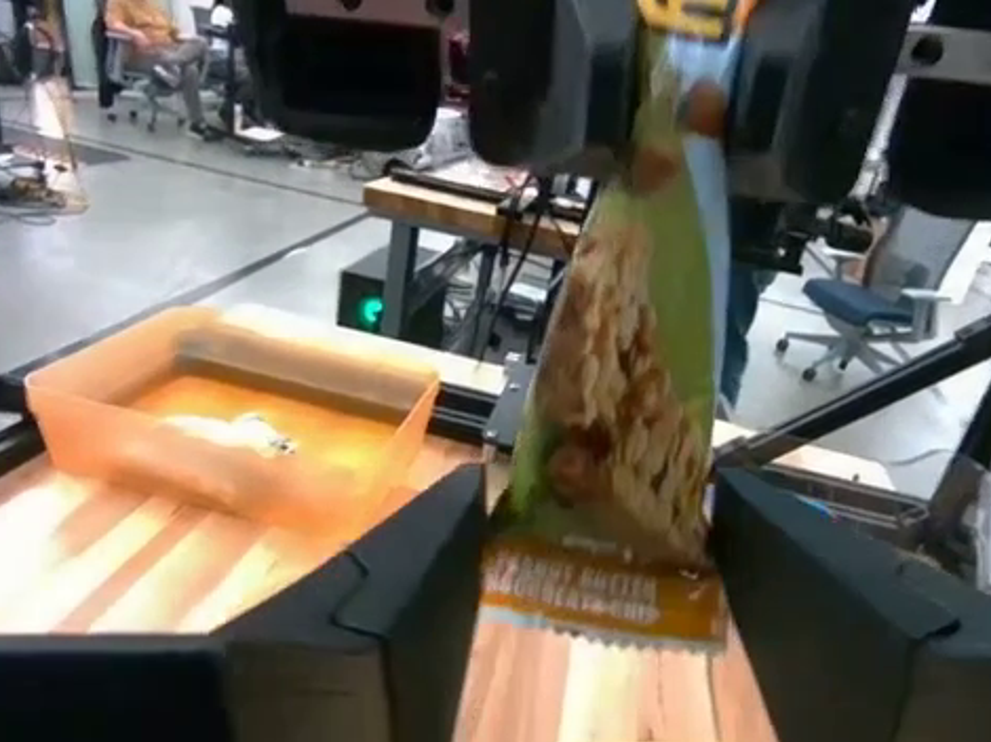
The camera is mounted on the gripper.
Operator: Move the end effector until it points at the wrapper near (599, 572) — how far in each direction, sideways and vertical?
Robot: 0.3 cm left, 0.4 cm down
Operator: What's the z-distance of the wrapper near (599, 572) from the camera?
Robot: about 10.0 cm
